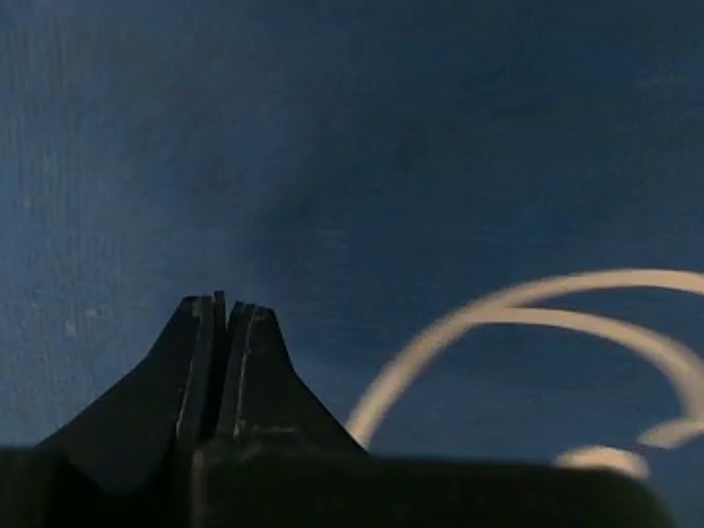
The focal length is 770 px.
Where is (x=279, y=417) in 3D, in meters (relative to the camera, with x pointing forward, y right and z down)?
(0.090, -0.009, 0.018)

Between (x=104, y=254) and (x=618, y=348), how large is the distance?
0.12m

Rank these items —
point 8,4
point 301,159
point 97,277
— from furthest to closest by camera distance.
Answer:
point 97,277, point 301,159, point 8,4

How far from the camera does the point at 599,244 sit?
0.17 metres

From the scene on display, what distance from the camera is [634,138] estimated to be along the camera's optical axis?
0.502ft

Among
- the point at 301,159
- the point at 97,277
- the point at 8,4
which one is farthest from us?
the point at 97,277

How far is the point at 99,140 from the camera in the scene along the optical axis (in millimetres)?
152

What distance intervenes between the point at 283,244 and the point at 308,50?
0.149ft

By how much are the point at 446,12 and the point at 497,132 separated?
2.7cm

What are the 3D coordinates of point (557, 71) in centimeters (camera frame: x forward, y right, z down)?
(14.4, 3.7, -3.5)

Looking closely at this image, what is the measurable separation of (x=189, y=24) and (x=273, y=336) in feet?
0.20

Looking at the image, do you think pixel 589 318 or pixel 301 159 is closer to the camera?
pixel 301 159

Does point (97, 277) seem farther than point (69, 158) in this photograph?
Yes

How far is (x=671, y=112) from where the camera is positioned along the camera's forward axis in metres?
0.15

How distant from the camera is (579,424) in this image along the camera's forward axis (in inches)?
8.05

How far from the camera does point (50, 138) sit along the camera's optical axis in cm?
15.2

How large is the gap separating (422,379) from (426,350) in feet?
0.03

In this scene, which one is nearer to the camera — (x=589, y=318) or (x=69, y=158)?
(x=69, y=158)

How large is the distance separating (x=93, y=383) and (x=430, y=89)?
0.383 ft

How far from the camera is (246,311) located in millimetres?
138

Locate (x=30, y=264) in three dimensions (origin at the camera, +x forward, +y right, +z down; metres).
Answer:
(0.173, -0.075, 0.000)

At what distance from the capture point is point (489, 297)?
0.584 feet

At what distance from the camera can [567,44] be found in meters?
0.14
